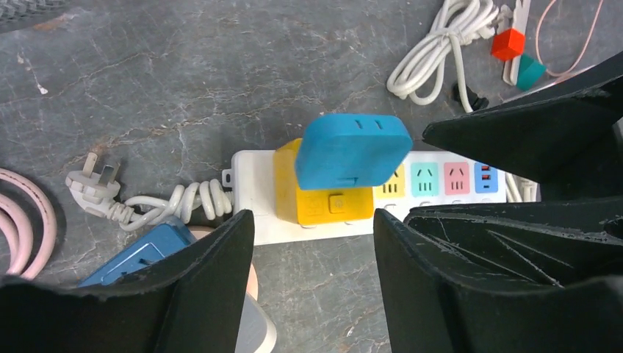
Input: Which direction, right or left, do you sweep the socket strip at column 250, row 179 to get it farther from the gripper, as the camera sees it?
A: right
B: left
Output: B
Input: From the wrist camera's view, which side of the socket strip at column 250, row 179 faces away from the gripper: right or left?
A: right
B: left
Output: B
